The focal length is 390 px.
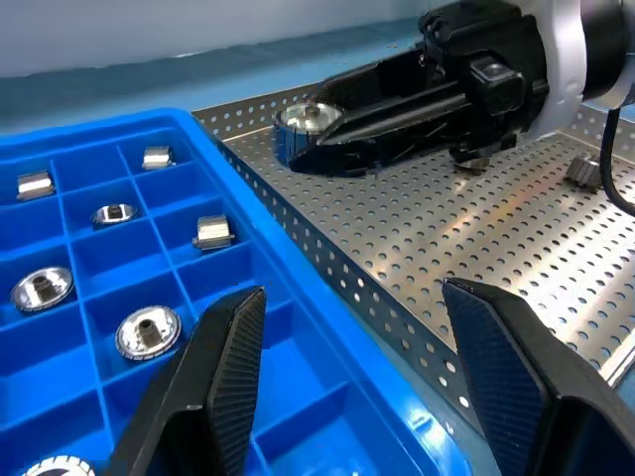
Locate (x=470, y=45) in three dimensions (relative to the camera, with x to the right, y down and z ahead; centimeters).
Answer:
(5.8, -7.5, 14.8)

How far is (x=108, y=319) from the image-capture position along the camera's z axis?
227 mm

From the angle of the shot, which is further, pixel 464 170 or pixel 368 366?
pixel 464 170

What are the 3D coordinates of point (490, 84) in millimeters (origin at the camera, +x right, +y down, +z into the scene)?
(62, -56, 139)

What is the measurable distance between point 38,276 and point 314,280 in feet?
0.556

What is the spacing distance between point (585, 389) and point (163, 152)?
32.7cm

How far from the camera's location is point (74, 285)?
9.42 inches

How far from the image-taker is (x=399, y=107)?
0.495 ft

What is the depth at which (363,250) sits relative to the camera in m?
0.304

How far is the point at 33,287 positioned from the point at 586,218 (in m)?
0.439

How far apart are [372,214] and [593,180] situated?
0.783ft

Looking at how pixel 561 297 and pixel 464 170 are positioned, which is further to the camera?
pixel 464 170

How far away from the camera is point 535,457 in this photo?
6.4 cm

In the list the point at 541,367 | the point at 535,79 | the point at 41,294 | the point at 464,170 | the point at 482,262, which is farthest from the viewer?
the point at 464,170

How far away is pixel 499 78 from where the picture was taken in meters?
0.139

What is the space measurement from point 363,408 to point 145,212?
188 mm

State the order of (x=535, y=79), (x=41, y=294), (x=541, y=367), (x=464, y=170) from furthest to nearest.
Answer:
(x=464, y=170)
(x=41, y=294)
(x=535, y=79)
(x=541, y=367)

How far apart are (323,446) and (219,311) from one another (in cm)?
14.5

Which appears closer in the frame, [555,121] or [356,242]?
[555,121]

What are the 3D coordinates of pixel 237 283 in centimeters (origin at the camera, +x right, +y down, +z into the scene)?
(-5.4, 2.9, 26.8)

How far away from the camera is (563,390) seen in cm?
6.0

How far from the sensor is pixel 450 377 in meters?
0.213

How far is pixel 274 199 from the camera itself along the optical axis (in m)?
0.296
